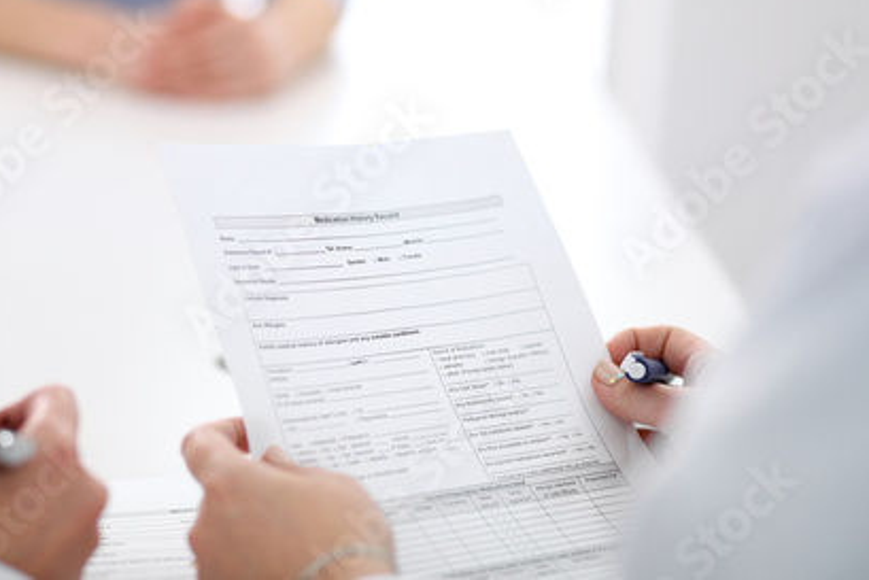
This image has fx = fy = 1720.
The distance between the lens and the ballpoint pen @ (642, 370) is 100.1 cm.
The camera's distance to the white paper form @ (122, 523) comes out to 101.8 cm.
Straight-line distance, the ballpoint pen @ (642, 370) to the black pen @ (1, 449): 36.8 cm.
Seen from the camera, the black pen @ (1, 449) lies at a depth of 93.9 cm.
